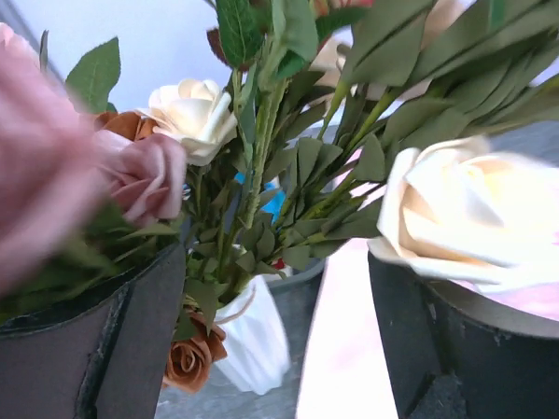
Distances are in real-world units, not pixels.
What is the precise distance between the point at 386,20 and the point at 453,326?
87 millimetres

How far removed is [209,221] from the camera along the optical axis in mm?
187

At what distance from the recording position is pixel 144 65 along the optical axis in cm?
63.4

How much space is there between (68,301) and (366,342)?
0.426 m

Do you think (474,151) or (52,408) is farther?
(474,151)

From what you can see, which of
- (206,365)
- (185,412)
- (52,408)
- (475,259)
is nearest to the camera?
(52,408)

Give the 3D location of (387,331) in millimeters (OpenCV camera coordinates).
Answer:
(37, 41, 123)

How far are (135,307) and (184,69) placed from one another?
2.056 ft

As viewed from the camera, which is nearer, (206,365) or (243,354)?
(206,365)

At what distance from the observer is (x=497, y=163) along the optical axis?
0.094 metres

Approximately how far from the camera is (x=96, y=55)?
0.194 metres

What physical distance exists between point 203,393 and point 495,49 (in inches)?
18.72

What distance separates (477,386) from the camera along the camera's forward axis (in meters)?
0.068

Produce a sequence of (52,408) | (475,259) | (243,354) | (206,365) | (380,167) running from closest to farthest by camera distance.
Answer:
(52,408) < (475,259) < (380,167) < (206,365) < (243,354)

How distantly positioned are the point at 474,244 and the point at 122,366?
91mm

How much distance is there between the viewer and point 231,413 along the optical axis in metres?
0.438

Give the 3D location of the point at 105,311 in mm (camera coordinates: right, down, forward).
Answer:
(-40, 23, 83)

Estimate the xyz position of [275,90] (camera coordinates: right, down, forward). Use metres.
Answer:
(-0.001, -0.043, 0.133)

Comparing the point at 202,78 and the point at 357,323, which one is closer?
the point at 357,323

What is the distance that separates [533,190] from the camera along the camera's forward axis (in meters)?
0.091

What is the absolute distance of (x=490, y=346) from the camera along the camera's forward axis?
0.064 m

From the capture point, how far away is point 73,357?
0.069 meters

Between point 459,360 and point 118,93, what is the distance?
72.7cm
